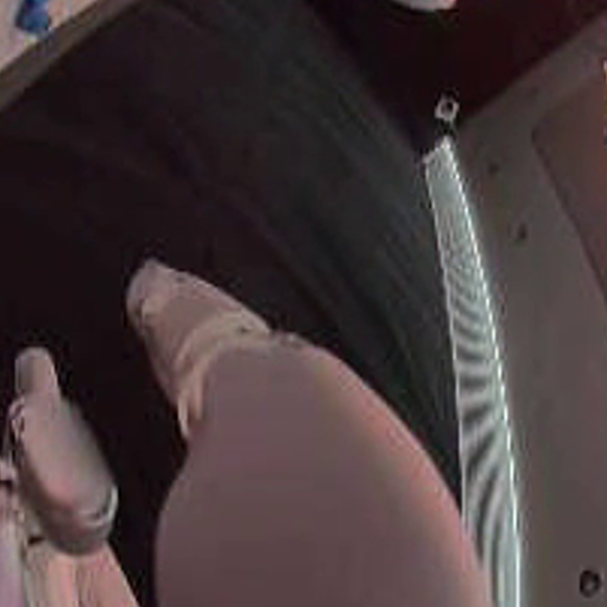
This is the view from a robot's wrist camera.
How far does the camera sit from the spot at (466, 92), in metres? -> 3.15
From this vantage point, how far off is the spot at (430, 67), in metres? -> 3.04
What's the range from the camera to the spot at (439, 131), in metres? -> 3.25
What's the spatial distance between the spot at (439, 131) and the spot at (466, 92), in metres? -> 0.34
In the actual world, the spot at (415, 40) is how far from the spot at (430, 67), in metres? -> 0.20
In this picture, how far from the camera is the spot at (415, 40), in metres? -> 2.92
